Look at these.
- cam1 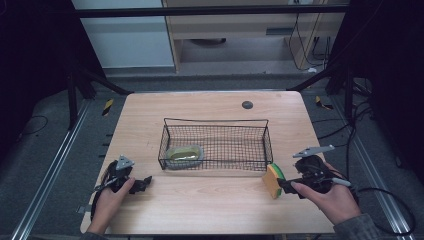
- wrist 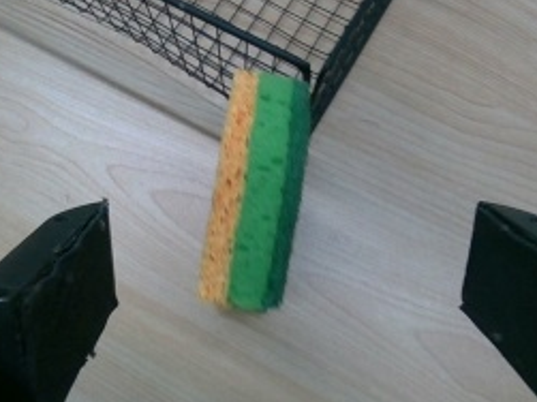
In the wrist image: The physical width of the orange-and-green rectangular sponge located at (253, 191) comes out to 0.027m.
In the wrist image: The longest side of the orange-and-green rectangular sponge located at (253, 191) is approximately 0.077m.
